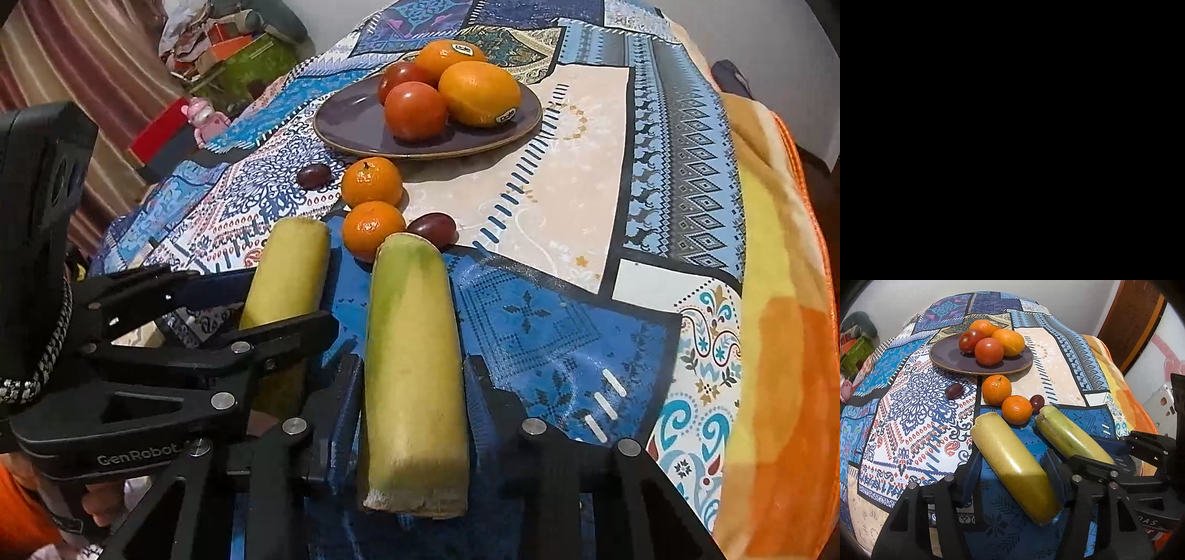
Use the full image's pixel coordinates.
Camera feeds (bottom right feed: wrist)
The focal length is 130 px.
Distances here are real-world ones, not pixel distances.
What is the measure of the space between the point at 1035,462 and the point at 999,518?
0.182 ft

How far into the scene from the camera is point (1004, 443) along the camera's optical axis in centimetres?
10.2

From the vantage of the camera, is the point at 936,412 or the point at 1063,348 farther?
the point at 1063,348

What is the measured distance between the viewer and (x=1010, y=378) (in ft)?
0.646

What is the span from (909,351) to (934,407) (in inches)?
10.45

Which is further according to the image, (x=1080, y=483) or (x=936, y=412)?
(x=936, y=412)

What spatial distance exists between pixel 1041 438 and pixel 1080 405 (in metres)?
0.095

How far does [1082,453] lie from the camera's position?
0.111m

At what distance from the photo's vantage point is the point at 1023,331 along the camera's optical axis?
304 millimetres

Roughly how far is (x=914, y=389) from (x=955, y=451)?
12.6 centimetres

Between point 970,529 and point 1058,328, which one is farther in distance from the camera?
point 1058,328

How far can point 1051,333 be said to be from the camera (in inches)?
11.15

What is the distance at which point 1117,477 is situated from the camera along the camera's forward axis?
0.070 m

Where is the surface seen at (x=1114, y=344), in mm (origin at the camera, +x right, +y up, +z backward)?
(1461, 1092, -1263)

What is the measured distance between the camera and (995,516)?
0.085m

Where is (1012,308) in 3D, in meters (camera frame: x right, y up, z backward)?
(-0.004, 0.410, -0.368)

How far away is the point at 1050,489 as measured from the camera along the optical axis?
8.7 centimetres
